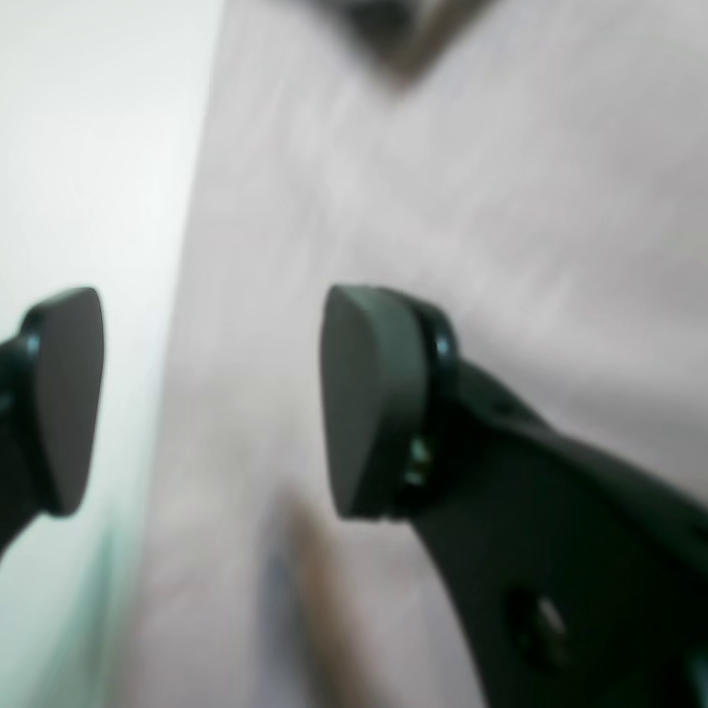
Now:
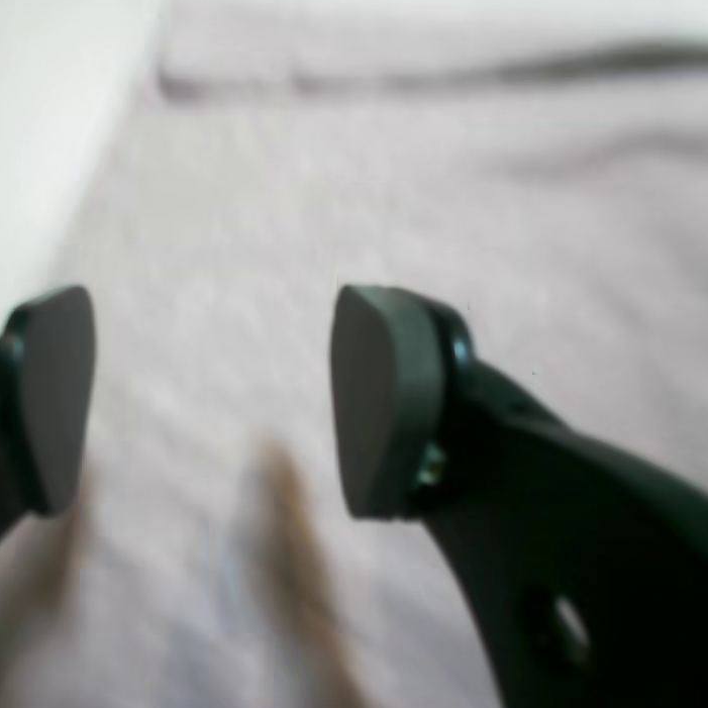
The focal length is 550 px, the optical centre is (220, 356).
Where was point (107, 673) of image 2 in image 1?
hidden
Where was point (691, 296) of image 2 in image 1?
[477, 63]
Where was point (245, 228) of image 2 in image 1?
[115, 78]
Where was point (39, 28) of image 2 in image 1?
out of view
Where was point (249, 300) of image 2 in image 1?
[123, 129]
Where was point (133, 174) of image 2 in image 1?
[19, 54]
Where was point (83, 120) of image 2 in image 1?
out of view
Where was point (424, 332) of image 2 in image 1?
on the gripper
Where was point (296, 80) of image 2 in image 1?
out of view
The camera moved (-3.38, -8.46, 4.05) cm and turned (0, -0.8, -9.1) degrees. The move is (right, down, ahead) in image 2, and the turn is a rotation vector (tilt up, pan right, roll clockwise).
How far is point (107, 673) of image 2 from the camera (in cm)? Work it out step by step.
Same point in image 1: hidden, so can't triangulate
Estimated depth ~ 16.4 cm
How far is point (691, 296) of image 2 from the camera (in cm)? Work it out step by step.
Same point in image 1: (477, 63)
Lens distortion: small
Without the rotation = (477, 63) rotated by (0, 0.8, 9.1) degrees = (530, 106)
Disparity in y = 106 - 296 = -190 px
Pixels from centre = 106 - 356 = -250 px
Depth = (focal length * move down - pixels from centre * move ahead) / disparity = (550 * (-8.46) - (-250) * 4.05) / (-190) = (-4653 - (-1012.5)) / (-190) = -3640.5 / (-190) = 19.2 cm
